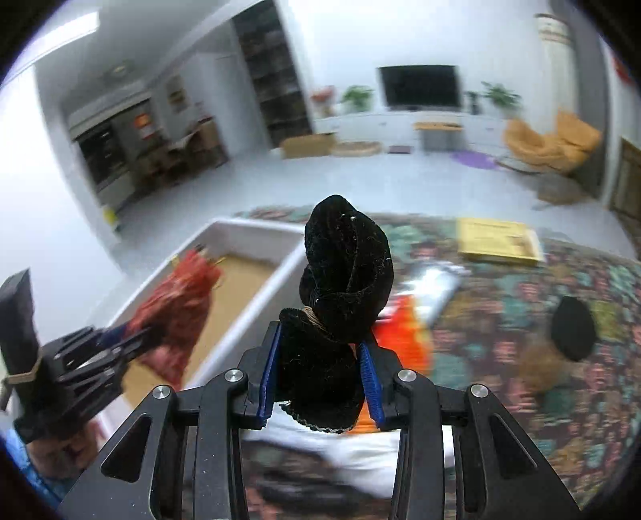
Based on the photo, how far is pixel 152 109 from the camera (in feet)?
9.882

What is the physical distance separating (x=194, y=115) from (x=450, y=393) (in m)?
4.423

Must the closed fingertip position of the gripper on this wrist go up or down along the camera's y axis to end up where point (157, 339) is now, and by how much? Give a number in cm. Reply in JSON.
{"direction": "down", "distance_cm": 3.2}

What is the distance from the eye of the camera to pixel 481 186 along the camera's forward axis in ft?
5.284

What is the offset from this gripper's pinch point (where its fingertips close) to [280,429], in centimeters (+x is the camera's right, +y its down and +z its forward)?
(-5.0, 18.5, 14.8)

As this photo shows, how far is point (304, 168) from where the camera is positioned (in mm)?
2670

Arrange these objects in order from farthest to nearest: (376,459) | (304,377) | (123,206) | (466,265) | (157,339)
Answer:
(123,206) → (466,265) → (376,459) → (157,339) → (304,377)

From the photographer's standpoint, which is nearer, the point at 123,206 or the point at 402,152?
the point at 402,152

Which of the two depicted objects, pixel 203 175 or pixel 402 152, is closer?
pixel 402 152

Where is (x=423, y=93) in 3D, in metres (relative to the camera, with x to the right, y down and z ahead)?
(1.137, -1.834, 2.007)

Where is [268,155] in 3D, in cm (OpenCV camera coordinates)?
(-74.2, -166.9, 345.6)

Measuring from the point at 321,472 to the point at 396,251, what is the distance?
1.359ft

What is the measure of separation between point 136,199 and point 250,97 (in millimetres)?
2747

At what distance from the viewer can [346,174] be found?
7.501 ft

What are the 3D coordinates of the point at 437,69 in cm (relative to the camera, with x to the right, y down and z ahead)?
(125.1, -203.1, 173.5)

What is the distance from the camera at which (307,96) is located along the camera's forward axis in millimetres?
2594

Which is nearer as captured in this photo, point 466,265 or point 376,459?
point 376,459

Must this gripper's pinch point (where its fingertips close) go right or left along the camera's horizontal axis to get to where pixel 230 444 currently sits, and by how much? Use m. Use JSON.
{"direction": "left", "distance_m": 0.023}

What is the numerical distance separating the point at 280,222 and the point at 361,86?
2.596 m

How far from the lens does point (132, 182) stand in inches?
133.61

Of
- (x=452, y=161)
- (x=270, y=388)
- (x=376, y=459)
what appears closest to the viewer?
(x=270, y=388)

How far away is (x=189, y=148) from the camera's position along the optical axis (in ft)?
11.296

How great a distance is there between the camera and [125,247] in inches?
97.19

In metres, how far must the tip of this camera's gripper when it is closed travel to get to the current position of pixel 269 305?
0.246

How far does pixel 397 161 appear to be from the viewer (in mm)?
2291

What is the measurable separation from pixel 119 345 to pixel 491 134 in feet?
9.535

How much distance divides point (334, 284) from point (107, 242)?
144.67 inches
